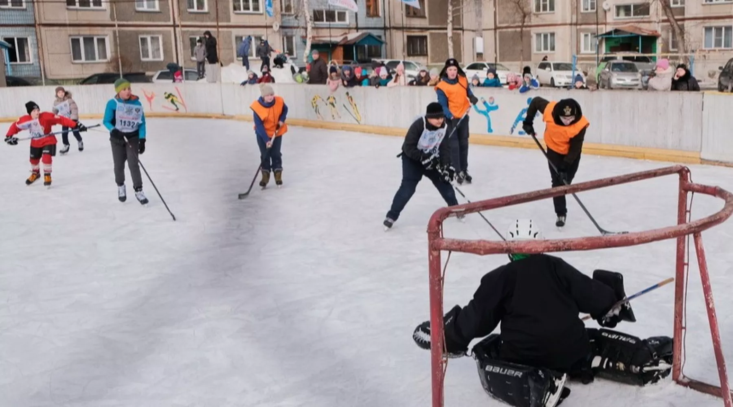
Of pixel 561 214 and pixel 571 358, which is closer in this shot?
pixel 571 358

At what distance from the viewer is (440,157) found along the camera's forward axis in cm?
795

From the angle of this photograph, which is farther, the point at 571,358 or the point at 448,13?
the point at 448,13

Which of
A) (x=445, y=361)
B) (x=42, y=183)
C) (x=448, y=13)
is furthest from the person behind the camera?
(x=448, y=13)

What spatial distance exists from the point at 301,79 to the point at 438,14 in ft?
70.6

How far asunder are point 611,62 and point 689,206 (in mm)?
20286

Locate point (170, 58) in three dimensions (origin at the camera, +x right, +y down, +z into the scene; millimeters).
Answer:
(-8456, -6260, 35406)

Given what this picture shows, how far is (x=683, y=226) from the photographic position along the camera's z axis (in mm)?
3066

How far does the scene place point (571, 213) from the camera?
8.48 metres

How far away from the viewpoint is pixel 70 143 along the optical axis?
53.8 ft

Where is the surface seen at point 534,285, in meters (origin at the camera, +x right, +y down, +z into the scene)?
(0.75, 0.36, 3.66)

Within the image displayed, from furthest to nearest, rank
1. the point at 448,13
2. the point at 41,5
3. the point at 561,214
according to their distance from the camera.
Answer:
the point at 448,13 > the point at 41,5 > the point at 561,214

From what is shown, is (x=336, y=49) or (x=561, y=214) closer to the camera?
(x=561, y=214)

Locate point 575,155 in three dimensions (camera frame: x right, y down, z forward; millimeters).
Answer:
(1901, -440, 7480)

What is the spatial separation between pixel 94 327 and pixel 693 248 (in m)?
4.52

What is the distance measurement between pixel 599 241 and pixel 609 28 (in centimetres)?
3619

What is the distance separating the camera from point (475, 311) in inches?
147

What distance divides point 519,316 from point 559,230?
4209mm

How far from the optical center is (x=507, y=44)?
40625 millimetres

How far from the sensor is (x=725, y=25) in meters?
33.8

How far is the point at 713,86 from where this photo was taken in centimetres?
2128

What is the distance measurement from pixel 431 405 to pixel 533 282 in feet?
2.41

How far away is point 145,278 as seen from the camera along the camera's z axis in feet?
22.1
